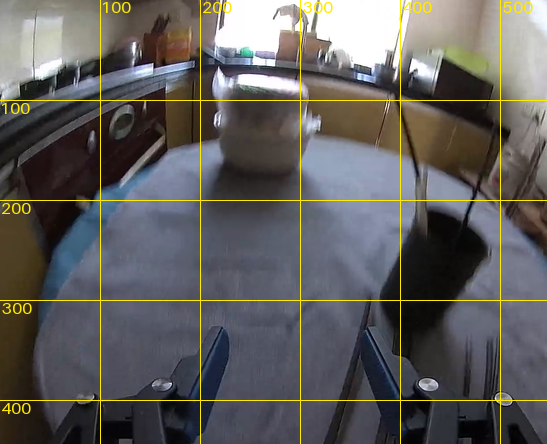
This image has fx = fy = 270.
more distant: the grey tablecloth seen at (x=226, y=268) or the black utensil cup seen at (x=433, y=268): The grey tablecloth
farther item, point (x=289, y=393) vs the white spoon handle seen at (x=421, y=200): The white spoon handle seen at (x=421, y=200)
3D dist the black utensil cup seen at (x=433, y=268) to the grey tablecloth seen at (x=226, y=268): 19.8 cm
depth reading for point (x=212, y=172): 45.9 cm
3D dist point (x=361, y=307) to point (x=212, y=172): 33.0 cm
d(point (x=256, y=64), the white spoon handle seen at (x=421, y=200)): 103.4 cm
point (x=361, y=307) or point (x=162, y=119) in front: Point (x=361, y=307)
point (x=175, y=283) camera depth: 25.4 cm
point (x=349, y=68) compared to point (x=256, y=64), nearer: Point (x=256, y=64)
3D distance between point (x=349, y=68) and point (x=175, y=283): 137.7 cm
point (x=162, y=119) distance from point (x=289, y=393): 76.8 cm
